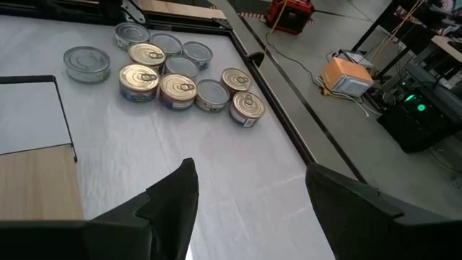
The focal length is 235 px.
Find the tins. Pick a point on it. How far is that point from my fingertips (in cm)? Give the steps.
Where the fingertips would meet: pixel (256, 170), depth ~ 10.9 cm
Tins: pixel (174, 72), depth ~ 55.4 cm
Forward = object depth - fingertip depth = 55.4 - 10.9 = 44.5 cm
Right of the fingertips ~ -15.2 cm
Down from the fingertips ~ -15.6 cm
Total distance = sqrt(forward**2 + right**2 + down**2) = sqrt(44.5**2 + (-15.2)**2 + (-15.6)**2) = 49.5 cm
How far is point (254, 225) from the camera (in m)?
0.438
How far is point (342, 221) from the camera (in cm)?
7.9
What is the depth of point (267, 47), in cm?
263.4
